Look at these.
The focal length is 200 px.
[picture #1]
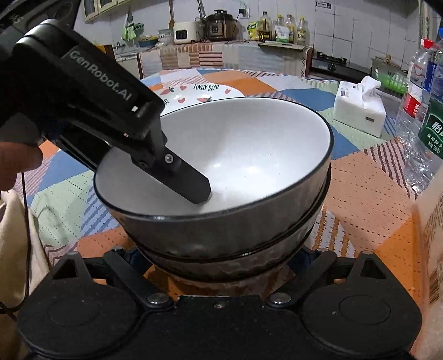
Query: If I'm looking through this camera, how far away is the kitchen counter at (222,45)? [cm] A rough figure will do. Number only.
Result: 113
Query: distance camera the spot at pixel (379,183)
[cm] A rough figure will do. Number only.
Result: 20
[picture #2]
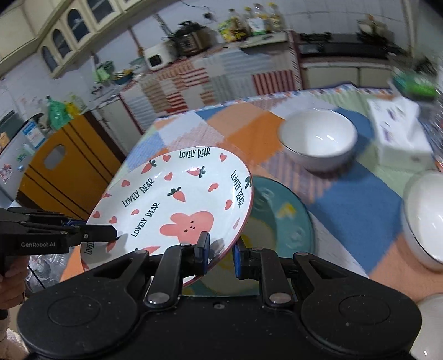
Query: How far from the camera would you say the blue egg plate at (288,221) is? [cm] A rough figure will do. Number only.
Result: 23
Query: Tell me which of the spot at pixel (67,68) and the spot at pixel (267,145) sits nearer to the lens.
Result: spot at pixel (267,145)
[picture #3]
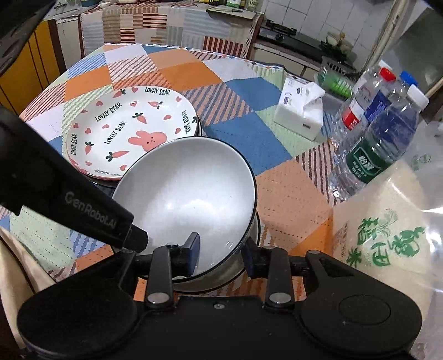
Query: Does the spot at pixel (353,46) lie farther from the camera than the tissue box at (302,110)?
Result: Yep.
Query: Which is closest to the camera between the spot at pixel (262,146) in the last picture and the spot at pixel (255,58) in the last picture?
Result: spot at pixel (262,146) in the last picture
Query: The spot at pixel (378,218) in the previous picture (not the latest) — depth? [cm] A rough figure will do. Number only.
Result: 21
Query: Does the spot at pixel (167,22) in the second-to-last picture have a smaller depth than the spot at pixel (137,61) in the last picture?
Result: Nope.
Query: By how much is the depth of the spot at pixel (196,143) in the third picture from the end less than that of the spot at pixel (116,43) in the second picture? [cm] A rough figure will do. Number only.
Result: 127
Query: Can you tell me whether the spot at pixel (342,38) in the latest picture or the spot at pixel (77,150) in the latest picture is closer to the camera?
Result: spot at pixel (77,150) in the latest picture
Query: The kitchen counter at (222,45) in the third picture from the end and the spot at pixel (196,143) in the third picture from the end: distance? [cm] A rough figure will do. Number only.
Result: 137
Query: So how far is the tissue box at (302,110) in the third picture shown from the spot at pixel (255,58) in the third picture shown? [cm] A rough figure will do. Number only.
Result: 105
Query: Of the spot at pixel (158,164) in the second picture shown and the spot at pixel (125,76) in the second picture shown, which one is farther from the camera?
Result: spot at pixel (125,76) in the second picture shown
